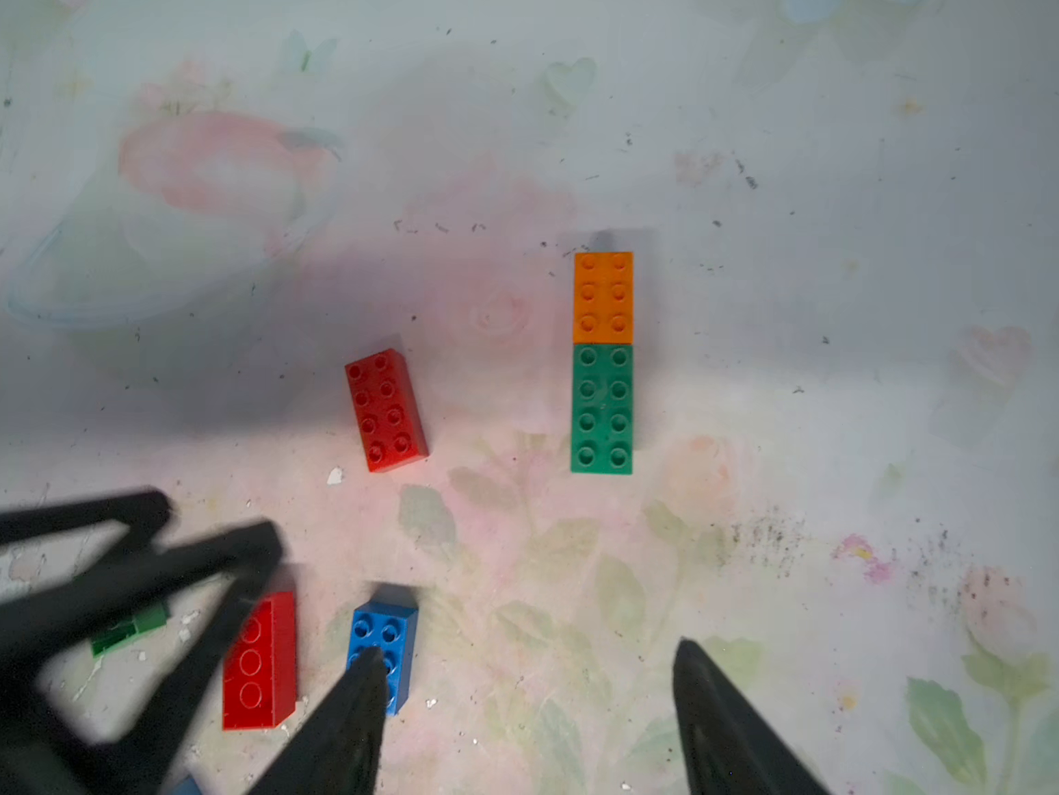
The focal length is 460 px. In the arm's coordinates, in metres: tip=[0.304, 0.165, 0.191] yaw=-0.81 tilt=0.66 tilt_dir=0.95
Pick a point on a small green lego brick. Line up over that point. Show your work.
Small green lego brick: pixel (605, 362)
Where the gripper would land: (565, 550)
Error right in the image: about 0.025 m
Error up in the image: about 0.095 m
Image right, in the arm's axes = (cos(yaw), sin(yaw)) = (cos(-0.81), sin(-0.81)) = (0.689, -0.724)
Image up, in the arm's axes = (-sin(yaw), cos(yaw)) = (0.724, 0.689)
Move = error right * image right + error up * image up = 0.025 * (0.689, -0.724) + 0.095 * (0.724, 0.689) = (0.086, 0.047) m
New position = tip + move = (0.304, 0.165) + (0.086, 0.047) = (0.390, 0.212) m
Length of the move = sqrt(0.086^2 + 0.047^2) = 0.098 m
Lined up to begin with (within 0.02 m)? 0.098 >= 0.02, so no
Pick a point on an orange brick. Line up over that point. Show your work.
Orange brick: pixel (605, 271)
Where the gripper would land: (565, 550)
Error right in the image: about 0.026 m
Error up in the image: about 0.144 m
Image right, in the arm's axes = (cos(yaw), sin(yaw)) = (cos(-0.81), sin(-0.81)) = (0.689, -0.724)
Image up, in the arm's axes = (-sin(yaw), cos(yaw)) = (0.724, 0.689)
Move = error right * image right + error up * image up = 0.026 * (0.689, -0.724) + 0.144 * (0.724, 0.689) = (0.122, 0.080) m
New position = tip + move = (0.304, 0.165) + (0.122, 0.080) = (0.426, 0.245) m
Length of the move = sqrt(0.122^2 + 0.080^2) = 0.146 m
Lined up to begin with (within 0.02 m)? 0.146 >= 0.02, so no
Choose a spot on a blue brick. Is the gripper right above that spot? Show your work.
Blue brick: pixel (382, 622)
Where the gripper would land: (565, 550)
Error right in the image: about -0.102 m
Error up in the image: about -0.036 m
Image right, in the arm's axes = (cos(yaw), sin(yaw)) = (cos(-0.81), sin(-0.81)) = (0.689, -0.724)
Image up, in the arm's axes = (-sin(yaw), cos(yaw)) = (0.724, 0.689)
Move = error right * image right + error up * image up = -0.102 * (0.689, -0.724) + (-0.036) * (0.724, 0.689) = (-0.096, 0.049) m
New position = tip + move = (0.304, 0.165) + (-0.096, 0.049) = (0.208, 0.214) m
Length of the move = sqrt((-0.096)^2 + 0.049^2) = 0.108 m
Lined up (within 0.02 m)? 0.108 >= 0.02, so no
